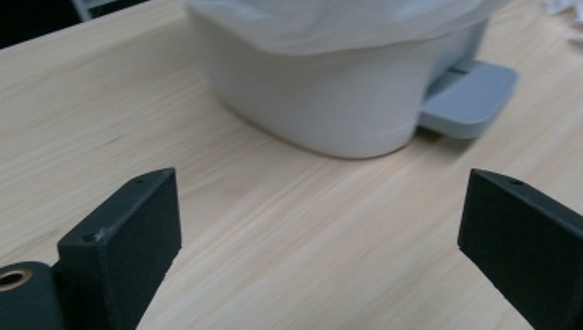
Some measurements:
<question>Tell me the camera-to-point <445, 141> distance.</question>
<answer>225mm</answer>
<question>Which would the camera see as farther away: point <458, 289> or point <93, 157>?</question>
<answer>Point <93, 157></answer>
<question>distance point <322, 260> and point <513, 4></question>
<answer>348mm</answer>
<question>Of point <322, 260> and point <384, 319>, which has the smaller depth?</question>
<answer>Point <384, 319></answer>
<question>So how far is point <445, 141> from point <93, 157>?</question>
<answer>236mm</answer>
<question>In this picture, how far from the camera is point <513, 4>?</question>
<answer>356mm</answer>
